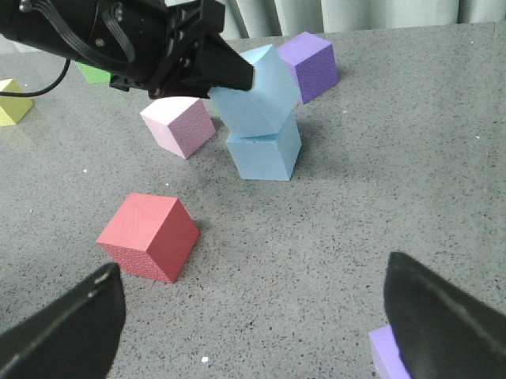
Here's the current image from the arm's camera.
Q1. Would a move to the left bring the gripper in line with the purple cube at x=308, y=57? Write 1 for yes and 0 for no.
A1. 0

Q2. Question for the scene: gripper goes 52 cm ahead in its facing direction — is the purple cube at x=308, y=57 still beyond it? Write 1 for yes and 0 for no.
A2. 0

